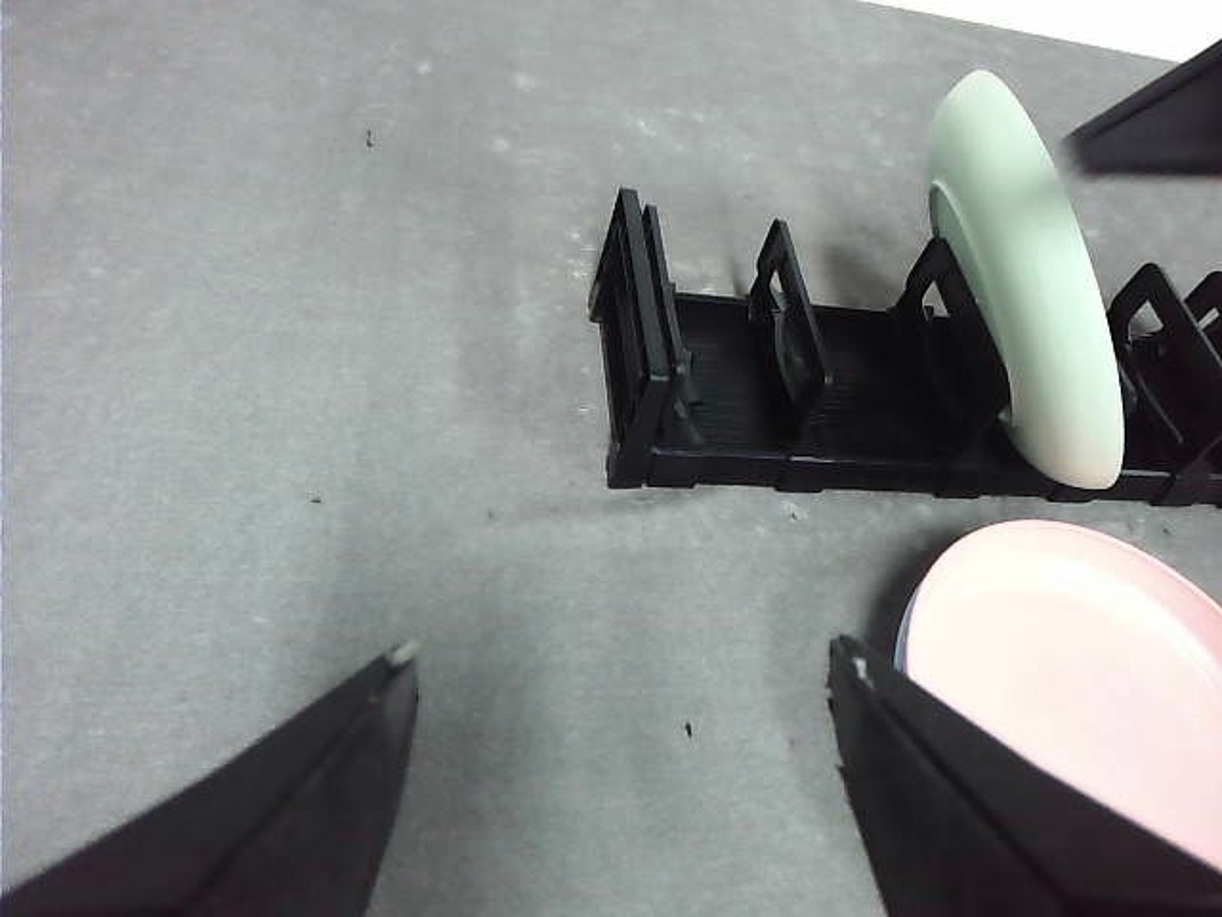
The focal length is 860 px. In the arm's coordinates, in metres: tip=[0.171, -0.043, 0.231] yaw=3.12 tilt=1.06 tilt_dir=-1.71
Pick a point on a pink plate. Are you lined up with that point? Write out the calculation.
Pink plate: at (1062, 639)
Where the gripper would land, going straight down: below the image
Error right in the image ≈ 0.244 m
Error up in the image ≈ 0.135 m
Image right, in the arm's axes = (cos(yaw), sin(yaw)) = (cos(3.12), sin(3.12)) = (-1.000, 0.022)
Image up, in the arm's axes = (-sin(yaw), cos(yaw)) = (-0.022, -1.000)
Move = error right × image right + error up × image up = 0.244 × (-1.000, 0.022) + 0.135 × (-0.022, -1.000) = (-0.247, -0.130) m
Target = tip + move = (0.171, -0.043) + (-0.247, -0.130) = (-0.076, -0.173) m
Distance to move = √((-0.247)² + (-0.130)²) = 0.279 m
Lined up (within 0.02 m)? 0.279 ≥ 0.02, so no
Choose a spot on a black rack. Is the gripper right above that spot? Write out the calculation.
Black rack: at (766, 390)
Where the gripper would land, going straight down: below the image
Error right in the image ≈ 0.113 m
Error up in the image ≈ 0.259 m
Image right, in the arm's axes = (cos(yaw), sin(yaw)) = (cos(3.12), sin(3.12)) = (-1.000, 0.022)
Image up, in the arm's axes = (-sin(yaw), cos(yaw)) = (-0.022, -1.000)
Move = error right × image right + error up × image up = 0.113 × (-1.000, 0.022) + 0.259 × (-0.022, -1.000) = (-0.119, -0.257) m
Target = tip + move = (0.171, -0.043) + (-0.119, -0.257) = (0.052, -0.300) m
Distance to move = √((-0.119)² + (-0.257)²) = 0.283 m
Lined up (within 0.02 m)? 0.283 ≥ 0.02, so no
